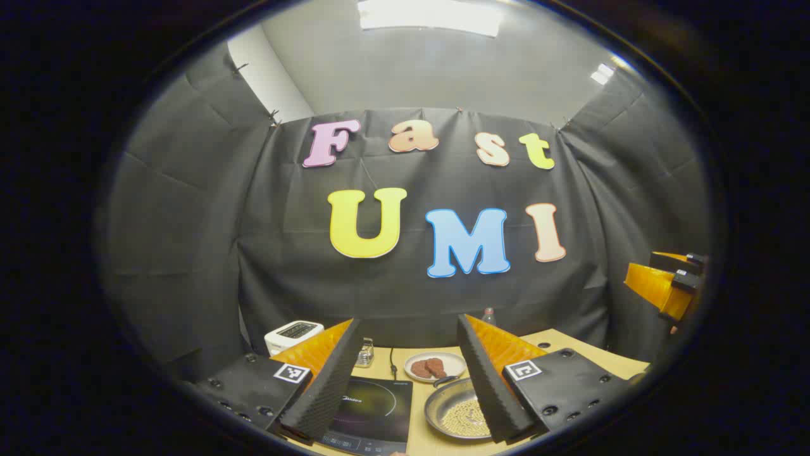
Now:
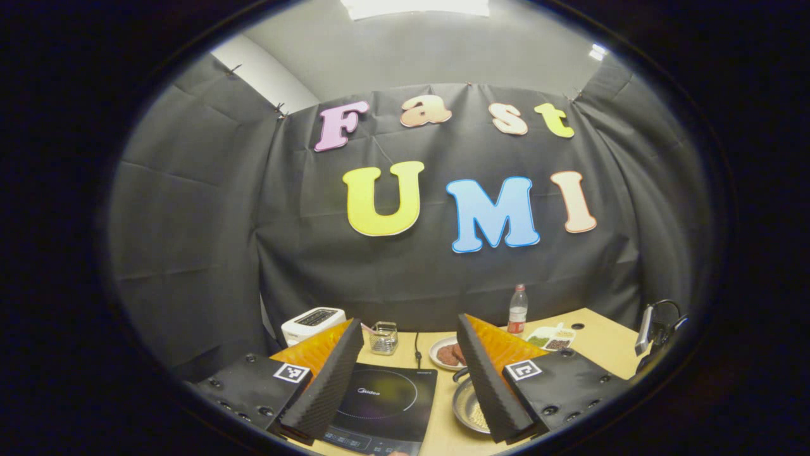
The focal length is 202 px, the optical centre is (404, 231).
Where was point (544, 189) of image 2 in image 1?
[518, 220]
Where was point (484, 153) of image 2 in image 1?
[465, 183]
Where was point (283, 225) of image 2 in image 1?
[266, 237]
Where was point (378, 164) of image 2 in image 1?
[363, 187]
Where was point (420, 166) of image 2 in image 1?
[403, 193]
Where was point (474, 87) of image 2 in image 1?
[464, 114]
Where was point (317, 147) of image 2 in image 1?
[306, 163]
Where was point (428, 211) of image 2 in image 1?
[407, 237]
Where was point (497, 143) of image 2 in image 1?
[478, 174]
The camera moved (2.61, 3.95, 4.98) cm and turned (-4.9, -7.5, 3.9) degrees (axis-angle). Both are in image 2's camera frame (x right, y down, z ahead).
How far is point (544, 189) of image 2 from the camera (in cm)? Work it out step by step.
Match in image 1: (518, 220)
Lens distortion: too large to triangulate
Depth: about 70.5 cm
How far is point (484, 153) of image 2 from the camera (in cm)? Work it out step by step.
Match in image 1: (465, 183)
Lens distortion: too large to triangulate
Depth: about 77.4 cm
